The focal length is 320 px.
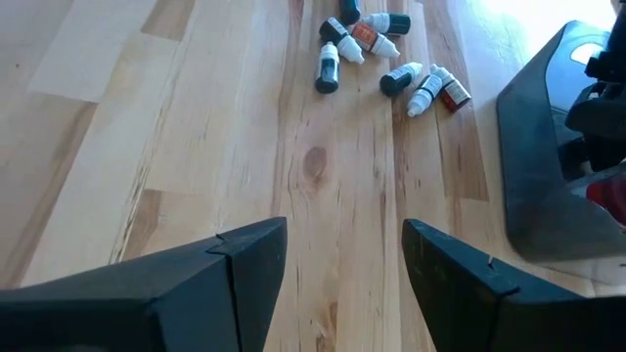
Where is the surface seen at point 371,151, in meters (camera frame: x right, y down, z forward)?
(0.042, -0.020, 0.256)

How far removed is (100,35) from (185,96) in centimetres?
8.0

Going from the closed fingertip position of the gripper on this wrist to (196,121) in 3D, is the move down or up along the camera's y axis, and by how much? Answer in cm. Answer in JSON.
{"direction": "up", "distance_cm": 5.8}

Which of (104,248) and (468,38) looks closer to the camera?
(104,248)

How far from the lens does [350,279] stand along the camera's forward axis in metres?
0.212

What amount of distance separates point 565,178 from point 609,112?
4.9 cm

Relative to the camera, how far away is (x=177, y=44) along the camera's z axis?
250 millimetres

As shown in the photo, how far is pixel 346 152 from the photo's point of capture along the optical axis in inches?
9.84

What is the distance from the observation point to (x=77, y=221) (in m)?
0.184

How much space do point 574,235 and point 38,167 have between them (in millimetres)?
351

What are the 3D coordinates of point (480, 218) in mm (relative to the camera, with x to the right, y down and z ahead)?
(132, 34, 258)

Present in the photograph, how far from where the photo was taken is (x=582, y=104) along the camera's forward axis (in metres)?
0.193

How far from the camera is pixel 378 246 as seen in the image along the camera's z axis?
22.6 cm

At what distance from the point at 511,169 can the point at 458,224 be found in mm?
73

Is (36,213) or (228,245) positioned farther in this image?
(36,213)

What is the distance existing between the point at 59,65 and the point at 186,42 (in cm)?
8.7

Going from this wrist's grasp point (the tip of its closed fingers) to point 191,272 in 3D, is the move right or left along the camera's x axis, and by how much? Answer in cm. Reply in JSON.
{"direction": "left", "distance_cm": 3.2}

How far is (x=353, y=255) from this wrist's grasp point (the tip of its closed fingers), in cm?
11.6

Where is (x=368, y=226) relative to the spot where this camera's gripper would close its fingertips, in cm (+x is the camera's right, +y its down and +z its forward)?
(2.5, 1.8, 12.0)

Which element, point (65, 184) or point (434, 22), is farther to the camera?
point (434, 22)

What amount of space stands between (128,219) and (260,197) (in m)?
0.081

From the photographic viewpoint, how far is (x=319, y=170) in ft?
0.780

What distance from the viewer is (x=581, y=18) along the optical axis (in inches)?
16.91

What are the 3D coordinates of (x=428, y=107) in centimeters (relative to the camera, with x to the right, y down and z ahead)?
(10.1, -6.4, 29.1)

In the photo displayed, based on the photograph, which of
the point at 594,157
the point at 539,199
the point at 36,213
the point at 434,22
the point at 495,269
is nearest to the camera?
the point at 495,269

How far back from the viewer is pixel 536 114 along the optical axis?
25.4 centimetres

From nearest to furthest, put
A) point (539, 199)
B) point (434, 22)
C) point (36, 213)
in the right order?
point (36, 213) < point (539, 199) < point (434, 22)
